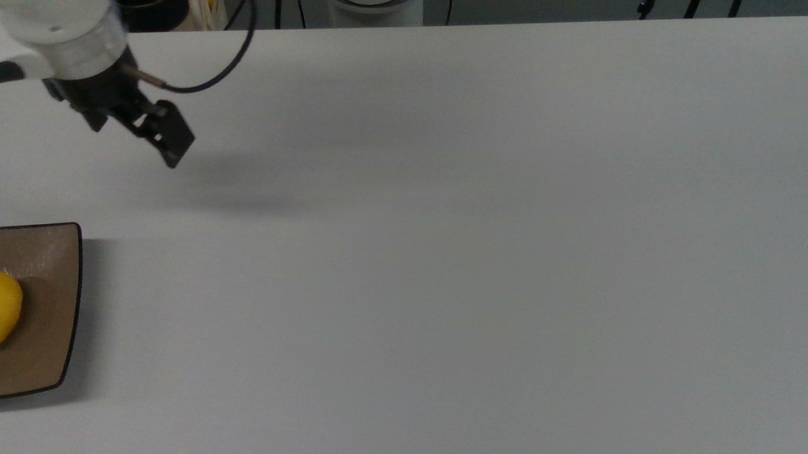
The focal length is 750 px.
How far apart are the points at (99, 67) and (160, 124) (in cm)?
8.2
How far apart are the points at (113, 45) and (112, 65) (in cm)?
4.1
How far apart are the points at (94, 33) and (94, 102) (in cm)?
8.8
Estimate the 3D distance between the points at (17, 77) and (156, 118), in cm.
11.7
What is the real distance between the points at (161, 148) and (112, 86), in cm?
9.6
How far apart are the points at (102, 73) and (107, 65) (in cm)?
1.8
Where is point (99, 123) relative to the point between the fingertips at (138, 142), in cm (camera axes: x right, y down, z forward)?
-4.0, -1.9, -0.2
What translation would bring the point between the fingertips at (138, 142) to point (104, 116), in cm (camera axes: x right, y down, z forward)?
-3.6, -2.8, 0.0
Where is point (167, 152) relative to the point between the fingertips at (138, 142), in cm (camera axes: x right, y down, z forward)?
4.3, 1.7, -3.3
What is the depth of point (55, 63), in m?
0.602
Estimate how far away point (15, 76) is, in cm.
61.3
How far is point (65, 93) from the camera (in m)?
0.661
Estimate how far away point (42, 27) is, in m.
0.566
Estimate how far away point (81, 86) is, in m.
0.644
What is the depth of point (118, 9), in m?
0.620
